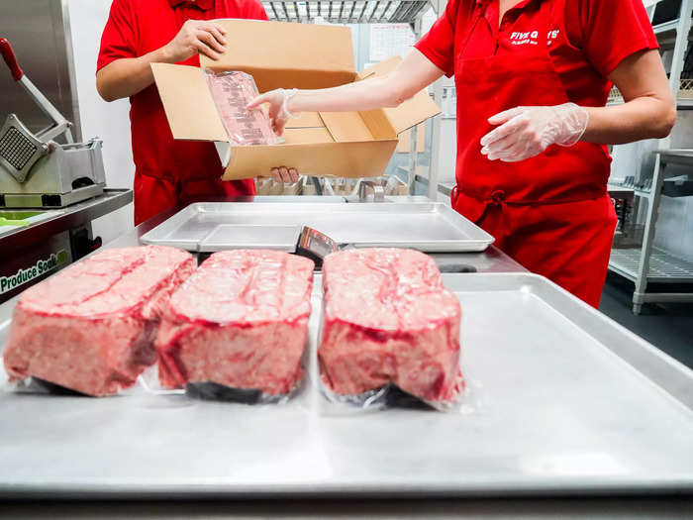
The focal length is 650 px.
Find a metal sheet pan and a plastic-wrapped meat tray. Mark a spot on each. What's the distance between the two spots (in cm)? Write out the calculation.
Metal sheet pan: at (326, 220), depth ≈ 130.2 cm
Plastic-wrapped meat tray: at (236, 110), depth ≈ 141.0 cm
Gap across the image ≈ 31.7 cm
Depth gap = 141.0 − 130.2 = 10.8 cm
Straight-line distance = √(gap across the image² + depth gap²) = √(31.7² + 10.8²) = 33.5 cm
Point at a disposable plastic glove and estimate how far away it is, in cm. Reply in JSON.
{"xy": [533, 131], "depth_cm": 101.6}
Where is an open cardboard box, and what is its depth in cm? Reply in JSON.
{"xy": [292, 71], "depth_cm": 154.1}
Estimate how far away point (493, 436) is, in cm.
65.0
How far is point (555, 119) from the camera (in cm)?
103.5
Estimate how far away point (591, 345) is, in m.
0.799
